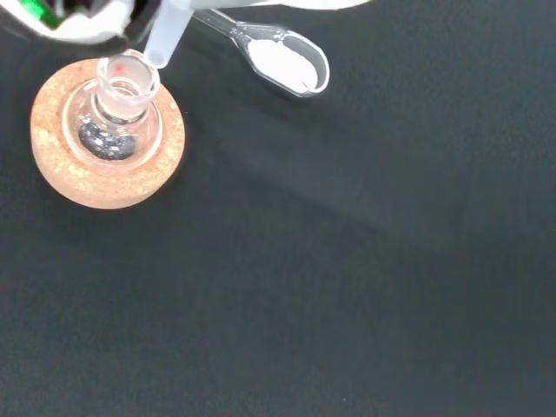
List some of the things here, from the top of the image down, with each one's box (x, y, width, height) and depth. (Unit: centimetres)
1. clear plastic spoon: [193, 10, 137, 87]; 36.4 cm
2. white powder: [248, 39, 70, 54]; 36.3 cm
3. clear glass flask: [63, 50, 99, 123]; 27.1 cm
4. round cork ring: [30, 59, 156, 150]; 27.5 cm

